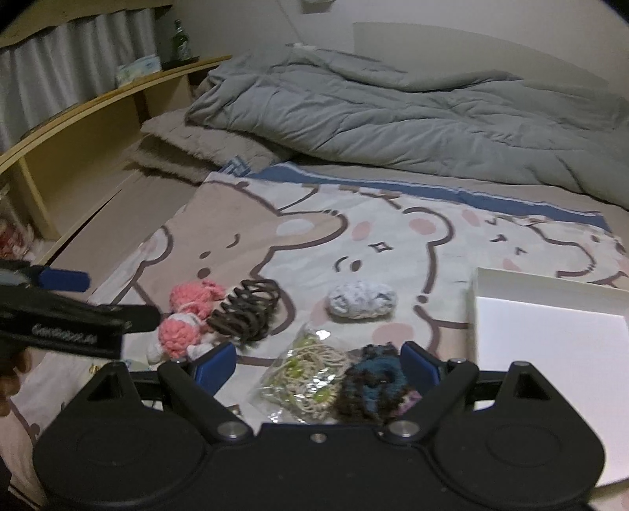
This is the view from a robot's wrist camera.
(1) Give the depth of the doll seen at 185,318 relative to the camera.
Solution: Roughly 32.9cm.
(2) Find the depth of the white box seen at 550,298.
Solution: Roughly 31.5cm.
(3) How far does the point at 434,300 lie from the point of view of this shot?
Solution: Roughly 36.3cm.
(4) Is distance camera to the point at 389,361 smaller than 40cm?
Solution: Yes.
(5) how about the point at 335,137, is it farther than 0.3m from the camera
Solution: Yes.
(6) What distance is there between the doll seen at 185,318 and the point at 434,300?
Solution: Roughly 31.8cm.
